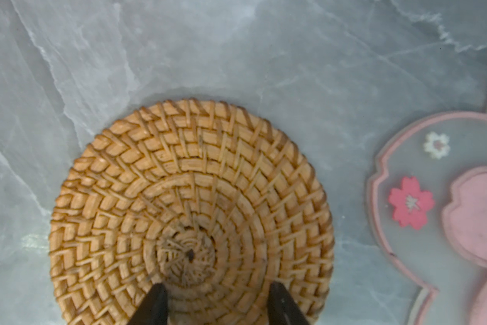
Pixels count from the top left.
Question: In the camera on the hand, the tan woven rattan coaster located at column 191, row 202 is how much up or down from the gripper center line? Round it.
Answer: Up: 1 in

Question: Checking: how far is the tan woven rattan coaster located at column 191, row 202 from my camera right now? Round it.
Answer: Approximately 4 in

